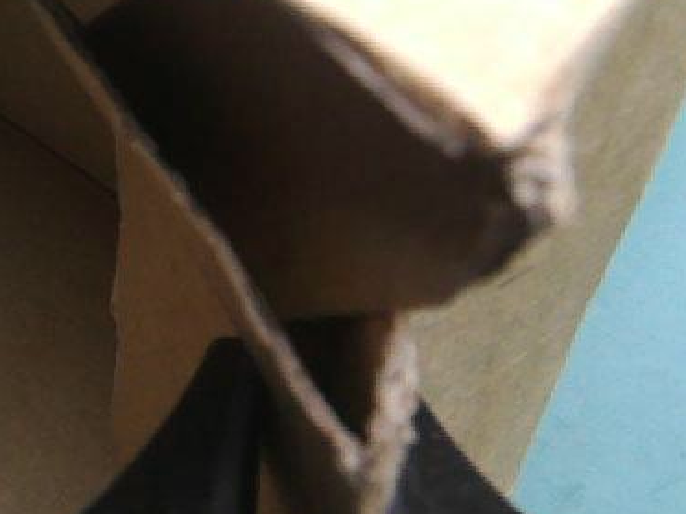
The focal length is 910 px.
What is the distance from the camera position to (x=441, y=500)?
0.085m

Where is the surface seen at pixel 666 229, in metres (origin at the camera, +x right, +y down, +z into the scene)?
(0.107, -0.010, 0.311)

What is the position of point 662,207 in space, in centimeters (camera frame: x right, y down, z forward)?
(10.8, -1.7, 31.6)

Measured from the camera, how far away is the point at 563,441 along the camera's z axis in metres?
0.263

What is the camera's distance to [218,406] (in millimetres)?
99

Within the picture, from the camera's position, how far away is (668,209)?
1.037ft

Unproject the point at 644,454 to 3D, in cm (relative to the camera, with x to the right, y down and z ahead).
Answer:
(8.2, 5.3, 26.3)

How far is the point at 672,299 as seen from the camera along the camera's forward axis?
0.965 feet

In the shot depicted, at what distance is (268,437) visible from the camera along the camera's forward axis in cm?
10.9

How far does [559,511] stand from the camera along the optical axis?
0.251 m

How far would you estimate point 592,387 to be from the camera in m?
0.273

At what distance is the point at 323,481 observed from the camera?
95 mm

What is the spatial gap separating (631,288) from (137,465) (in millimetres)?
235

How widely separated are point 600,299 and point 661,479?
5.7cm
